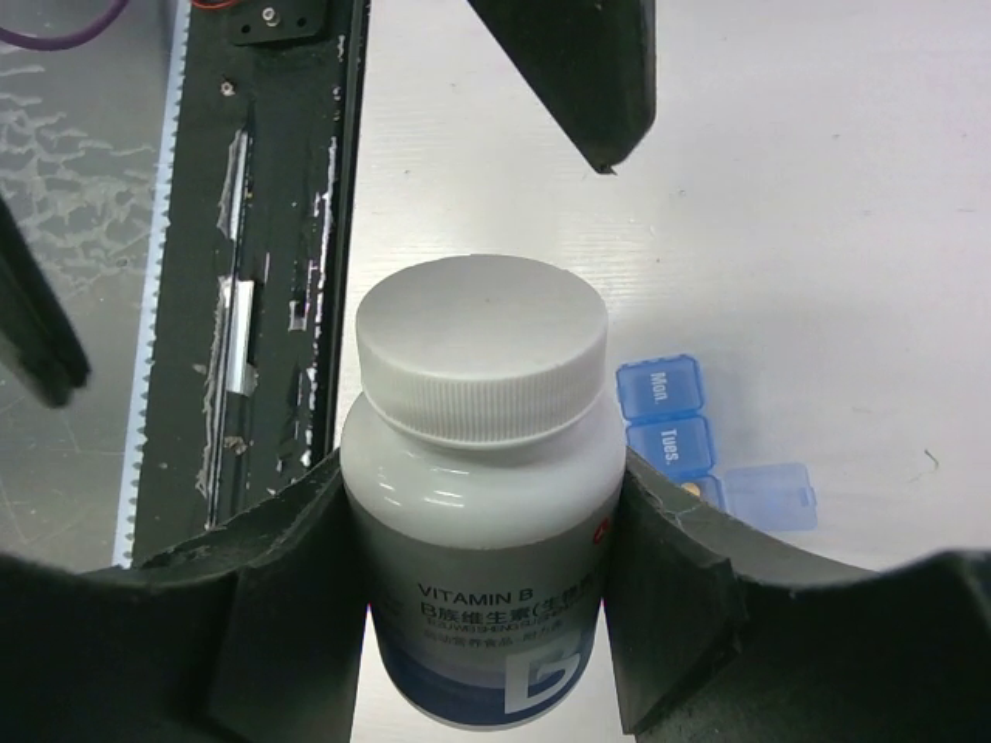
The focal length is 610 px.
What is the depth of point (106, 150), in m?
0.41
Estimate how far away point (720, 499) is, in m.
0.28
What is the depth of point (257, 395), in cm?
35.8
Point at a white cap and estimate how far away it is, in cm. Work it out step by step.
Pixel: (483, 347)
Endpoints: (360, 351), (604, 351)
Size in the image = 604 - 360 = 244 px
True size ~ 3.5 cm
Depth = focal length * true size / size in the image = 610 * 3.5 / 244 = 8.8 cm
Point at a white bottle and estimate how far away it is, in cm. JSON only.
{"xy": [483, 448], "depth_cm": 8.3}
